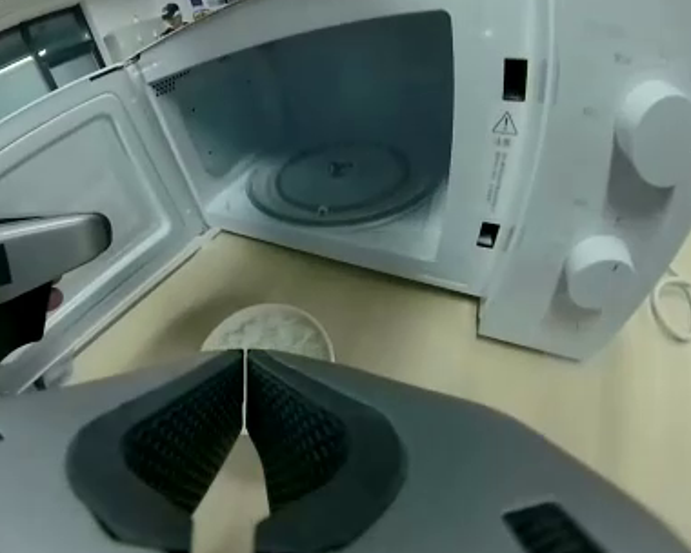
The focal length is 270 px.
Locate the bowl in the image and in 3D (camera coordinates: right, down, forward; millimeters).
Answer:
[262,331], at (-62, 44, 209)

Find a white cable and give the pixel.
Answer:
[680,310]

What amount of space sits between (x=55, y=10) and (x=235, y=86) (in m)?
4.562

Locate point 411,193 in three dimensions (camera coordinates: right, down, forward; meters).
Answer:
(0.073, -0.084, 0.293)

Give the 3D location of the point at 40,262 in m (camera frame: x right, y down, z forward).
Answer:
(-0.131, 0.002, 0.073)

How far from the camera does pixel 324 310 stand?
27.2cm

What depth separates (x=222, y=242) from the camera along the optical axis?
348mm

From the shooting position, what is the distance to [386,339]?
9.83 inches

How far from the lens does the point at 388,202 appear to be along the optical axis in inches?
11.36

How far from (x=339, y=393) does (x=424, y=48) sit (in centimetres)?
40.0

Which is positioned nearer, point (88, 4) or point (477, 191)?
point (477, 191)

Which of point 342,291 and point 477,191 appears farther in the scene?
point 342,291

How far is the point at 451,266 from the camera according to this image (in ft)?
0.760

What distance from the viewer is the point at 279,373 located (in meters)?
0.091

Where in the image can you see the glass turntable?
(342,179)

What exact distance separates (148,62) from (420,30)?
331 millimetres

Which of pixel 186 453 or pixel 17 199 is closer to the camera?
pixel 186 453

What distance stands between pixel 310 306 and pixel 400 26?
14.31 inches

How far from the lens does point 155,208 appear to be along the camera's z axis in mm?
265

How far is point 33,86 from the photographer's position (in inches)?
55.50
